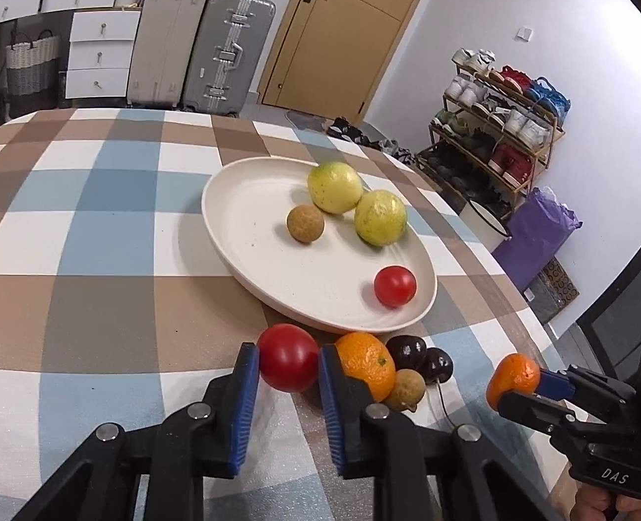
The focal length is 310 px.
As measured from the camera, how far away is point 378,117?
315.2 centimetres

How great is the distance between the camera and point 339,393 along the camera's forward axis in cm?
8.7

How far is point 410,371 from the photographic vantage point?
0.199m

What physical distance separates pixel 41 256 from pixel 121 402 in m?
0.135

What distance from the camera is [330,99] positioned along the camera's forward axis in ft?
9.551

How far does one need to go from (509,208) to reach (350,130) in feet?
4.995

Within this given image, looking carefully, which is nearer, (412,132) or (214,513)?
(214,513)

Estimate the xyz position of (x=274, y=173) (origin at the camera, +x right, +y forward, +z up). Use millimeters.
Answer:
(-53, 343, 101)

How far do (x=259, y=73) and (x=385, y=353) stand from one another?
290.0cm

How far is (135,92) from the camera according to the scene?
1.413m

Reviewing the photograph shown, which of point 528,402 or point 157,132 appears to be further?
point 157,132

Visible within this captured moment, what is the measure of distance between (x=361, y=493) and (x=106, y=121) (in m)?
0.515

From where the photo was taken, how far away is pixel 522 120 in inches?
53.36

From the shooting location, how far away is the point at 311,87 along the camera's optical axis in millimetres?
2719

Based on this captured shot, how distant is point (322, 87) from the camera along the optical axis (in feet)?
9.066

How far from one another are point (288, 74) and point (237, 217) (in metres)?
2.845

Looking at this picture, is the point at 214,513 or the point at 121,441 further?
the point at 214,513

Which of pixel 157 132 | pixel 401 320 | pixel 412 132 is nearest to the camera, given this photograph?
pixel 401 320

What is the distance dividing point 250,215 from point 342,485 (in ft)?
0.799

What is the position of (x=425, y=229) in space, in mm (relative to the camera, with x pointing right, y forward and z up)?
(164, 456, 48)

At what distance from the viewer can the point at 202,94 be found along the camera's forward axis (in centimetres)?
163.8

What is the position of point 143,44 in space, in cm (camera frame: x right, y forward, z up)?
(-97.8, 122.0, 128.7)

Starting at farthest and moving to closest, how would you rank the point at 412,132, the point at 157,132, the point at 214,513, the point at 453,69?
the point at 412,132, the point at 453,69, the point at 157,132, the point at 214,513
